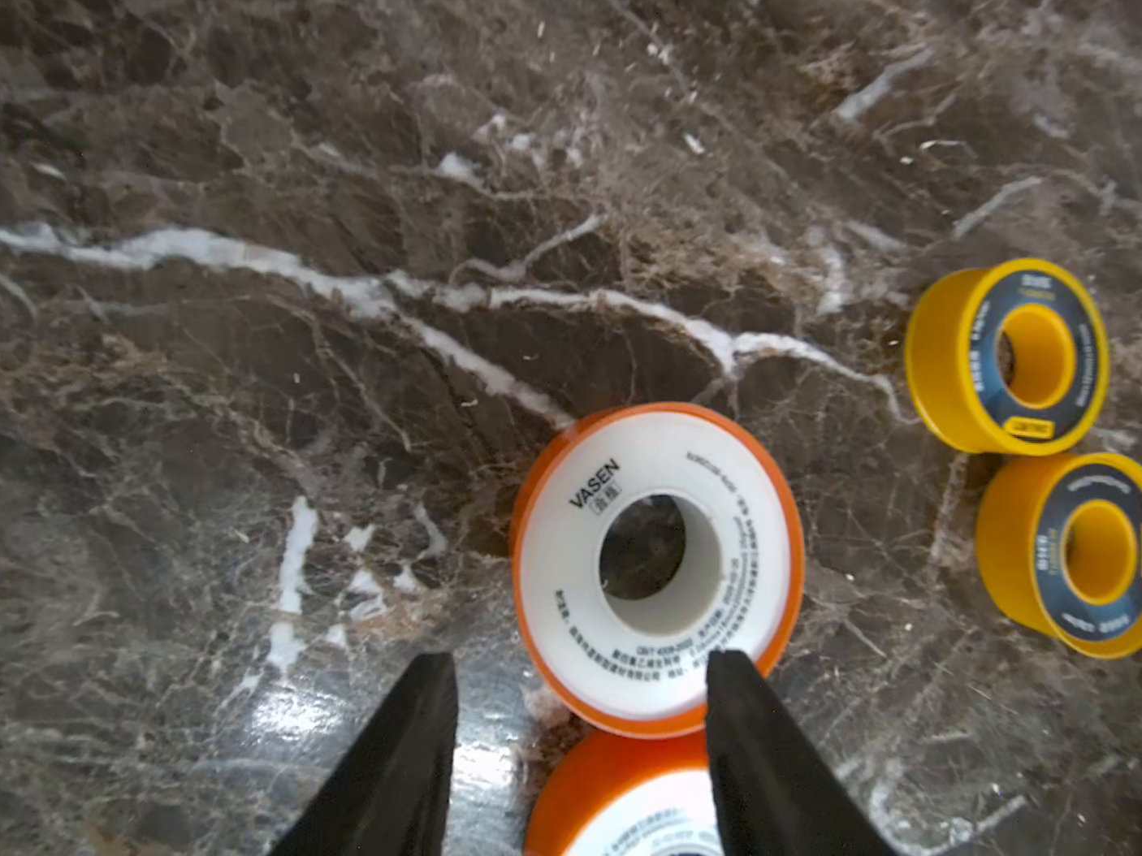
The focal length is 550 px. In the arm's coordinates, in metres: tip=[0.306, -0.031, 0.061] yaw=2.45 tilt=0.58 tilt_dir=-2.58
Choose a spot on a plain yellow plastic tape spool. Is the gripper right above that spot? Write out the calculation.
Plain yellow plastic tape spool: at (1024, 302)
Where the gripper would land: (549, 610)
Error right in the picture ≈ 0.142 m
Error up in the picture ≈ 0.072 m
Picture right, in the arm's axes = (cos(yaw), sin(yaw)) = (cos(2.45), sin(2.45)) = (-0.770, 0.638)
Picture up, in the arm's axes = (-sin(yaw), cos(yaw)) = (-0.638, -0.770)
Move = error right × picture right + error up × picture up = 0.142 × (-0.770, 0.638) + 0.072 × (-0.638, -0.770) = (-0.155, 0.035) m
Target = tip + move = (0.306, -0.031) + (-0.155, 0.035) = (0.151, 0.004) m
Length of the move = √((-0.155)² + 0.035²) = 0.159 m
Lined up (within 0.02 m)? 0.159 ≥ 0.02, so no
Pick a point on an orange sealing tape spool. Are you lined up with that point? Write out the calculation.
Orange sealing tape spool: at (618, 654)
Where the gripper would land: (549, 610)
Error right in the picture ≈ 0.017 m
Error up in the picture ≈ -0.012 m
Picture right, in the arm's axes = (cos(yaw), sin(yaw)) = (cos(2.45), sin(2.45)) = (-0.770, 0.638)
Picture up, in the arm's axes = (-sin(yaw), cos(yaw)) = (-0.638, -0.770)
Move = error right × picture right + error up × picture up = 0.017 × (-0.770, 0.638) + (-0.012) × (-0.638, -0.770) = (-0.005, 0.020) m
Target = tip + move = (0.306, -0.031) + (-0.005, 0.020) = (0.301, -0.011) m
Length of the move = √((-0.005)² + 0.020²) = 0.021 m
Lined up (within 0.02 m)? 0.021 ≥ 0.02, so no
